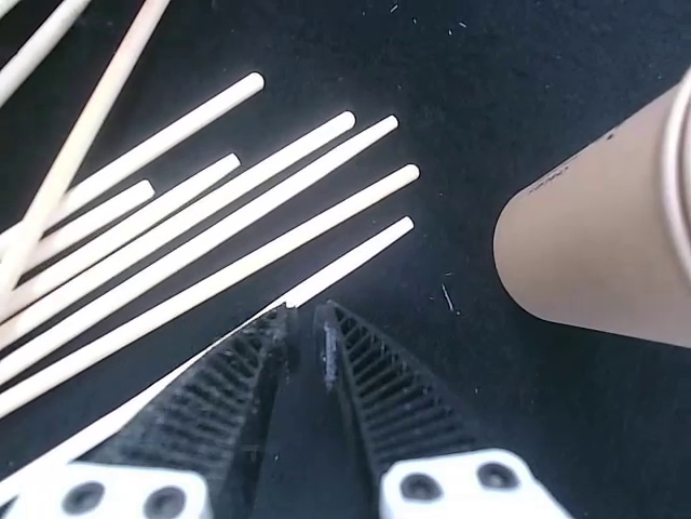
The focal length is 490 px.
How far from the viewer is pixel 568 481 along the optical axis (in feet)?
0.550

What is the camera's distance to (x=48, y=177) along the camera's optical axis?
0.463 feet

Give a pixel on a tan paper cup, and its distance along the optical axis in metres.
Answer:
(605, 249), 0.109 metres

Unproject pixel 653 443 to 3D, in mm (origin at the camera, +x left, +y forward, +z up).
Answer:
(-113, 176, -69)

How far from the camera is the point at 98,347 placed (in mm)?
143

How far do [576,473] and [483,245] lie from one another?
0.084 metres

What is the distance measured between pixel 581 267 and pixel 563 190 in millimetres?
21

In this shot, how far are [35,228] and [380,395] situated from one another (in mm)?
108

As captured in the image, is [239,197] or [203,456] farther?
[239,197]

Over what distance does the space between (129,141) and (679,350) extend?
0.205 meters

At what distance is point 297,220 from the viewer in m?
0.158

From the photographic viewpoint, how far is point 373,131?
165 millimetres

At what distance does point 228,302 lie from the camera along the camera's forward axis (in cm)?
15.1

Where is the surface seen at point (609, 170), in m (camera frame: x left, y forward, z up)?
(-0.059, 0.108, 0.018)

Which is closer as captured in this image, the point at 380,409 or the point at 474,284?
the point at 380,409

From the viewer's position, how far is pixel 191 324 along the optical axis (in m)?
0.149

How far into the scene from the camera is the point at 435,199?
0.168 metres

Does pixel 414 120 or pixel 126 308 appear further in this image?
pixel 414 120
